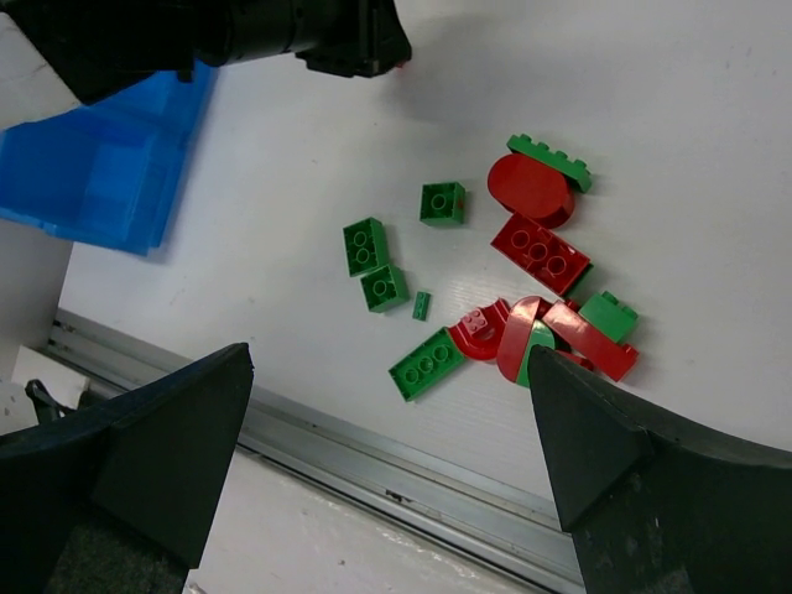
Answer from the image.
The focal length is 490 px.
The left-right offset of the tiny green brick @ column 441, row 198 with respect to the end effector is 1.3 inches right.
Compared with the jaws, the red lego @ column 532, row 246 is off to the right.
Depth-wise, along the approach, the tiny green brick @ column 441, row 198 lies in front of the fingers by 9.4 inches.
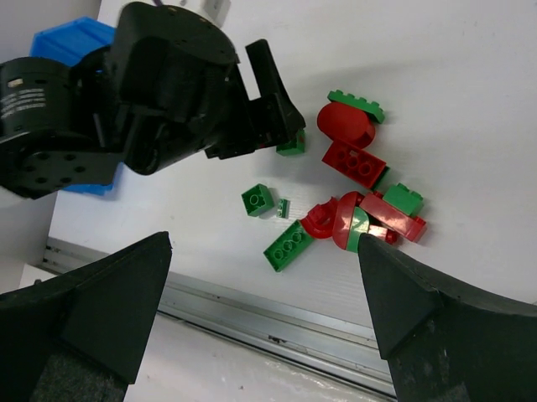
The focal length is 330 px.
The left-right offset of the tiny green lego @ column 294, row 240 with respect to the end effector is 1.1 inches right.
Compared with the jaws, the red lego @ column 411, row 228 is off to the right.
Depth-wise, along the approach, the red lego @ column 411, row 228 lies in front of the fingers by 3.9 inches.
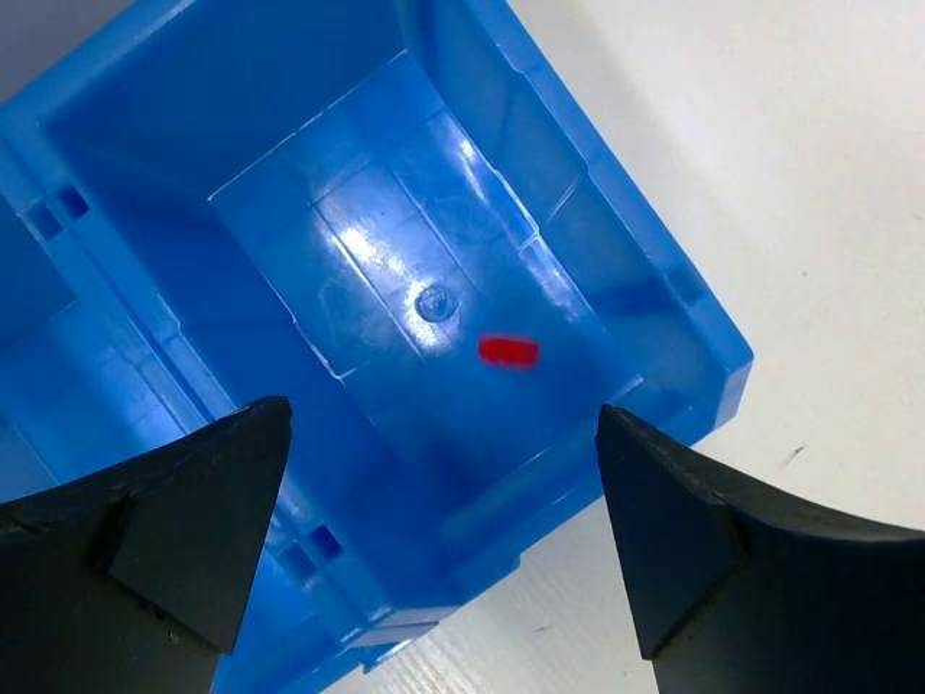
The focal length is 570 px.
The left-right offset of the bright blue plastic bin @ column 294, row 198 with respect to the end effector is 3.1 inches left.
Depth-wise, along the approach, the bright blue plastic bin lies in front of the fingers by 6.2 inches.
